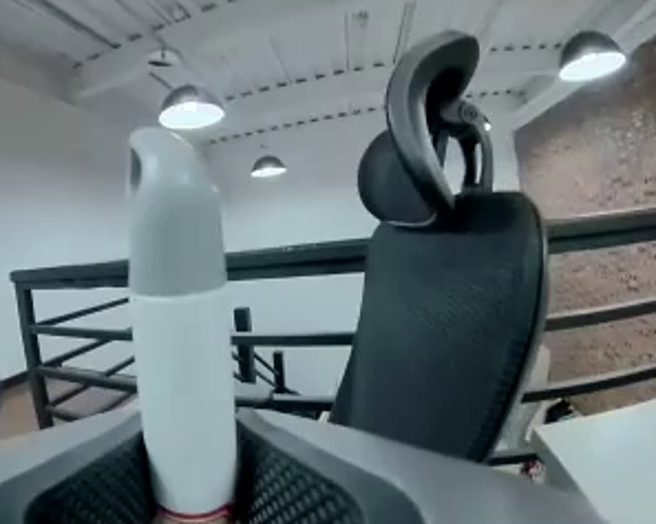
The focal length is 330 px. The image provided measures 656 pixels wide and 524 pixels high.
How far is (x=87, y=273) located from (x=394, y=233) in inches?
36.77

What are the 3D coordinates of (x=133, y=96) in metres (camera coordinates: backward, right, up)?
(-3.387, -2.302, 2.134)

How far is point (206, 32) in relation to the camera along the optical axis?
2312 millimetres

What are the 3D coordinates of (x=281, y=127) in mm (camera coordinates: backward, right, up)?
(-5752, -733, 2420)

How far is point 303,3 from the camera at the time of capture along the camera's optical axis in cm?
225.3

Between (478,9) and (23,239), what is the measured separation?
4.924 metres

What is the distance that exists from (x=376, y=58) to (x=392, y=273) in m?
4.299

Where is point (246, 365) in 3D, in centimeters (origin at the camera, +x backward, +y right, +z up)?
(-341.9, -82.0, -111.9)

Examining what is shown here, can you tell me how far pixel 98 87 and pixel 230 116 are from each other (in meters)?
2.053

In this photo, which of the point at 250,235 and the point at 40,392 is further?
the point at 250,235

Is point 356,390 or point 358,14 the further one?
point 358,14

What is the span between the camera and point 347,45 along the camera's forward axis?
11.432 ft

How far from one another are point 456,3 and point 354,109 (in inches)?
108.22

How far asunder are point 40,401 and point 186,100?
204.9 cm

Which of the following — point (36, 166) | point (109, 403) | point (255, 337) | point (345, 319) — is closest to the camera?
point (255, 337)

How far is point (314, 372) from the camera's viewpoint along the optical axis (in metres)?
5.418

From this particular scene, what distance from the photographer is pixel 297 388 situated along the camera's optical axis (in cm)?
542.3

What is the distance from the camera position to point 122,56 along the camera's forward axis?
2.368 metres

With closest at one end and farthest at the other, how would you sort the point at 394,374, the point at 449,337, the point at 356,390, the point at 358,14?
1. the point at 449,337
2. the point at 394,374
3. the point at 356,390
4. the point at 358,14

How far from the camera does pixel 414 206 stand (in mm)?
400

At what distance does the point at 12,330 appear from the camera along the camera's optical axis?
5.976ft

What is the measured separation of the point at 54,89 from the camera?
218.7 centimetres
